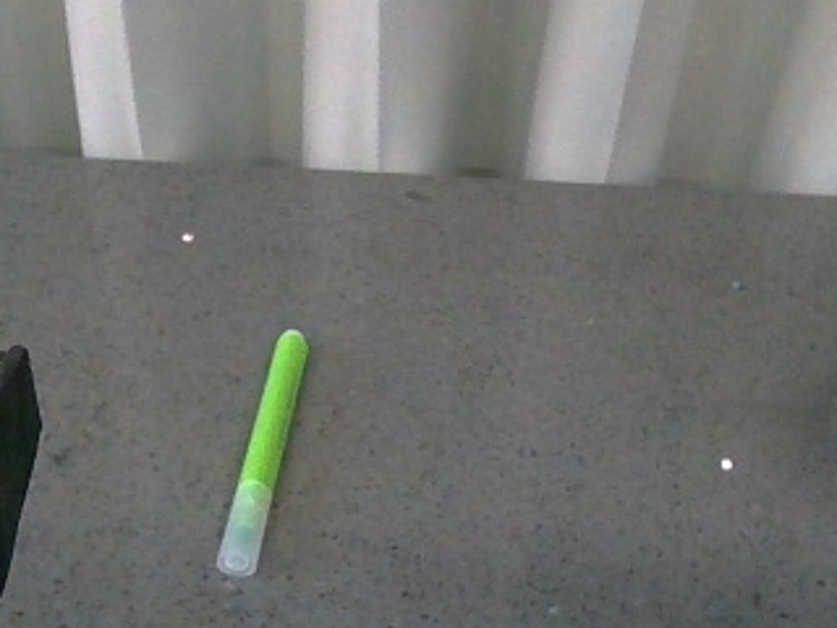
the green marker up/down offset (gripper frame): down: 27 centimeters
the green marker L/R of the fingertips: left
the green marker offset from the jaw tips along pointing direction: 22 centimeters
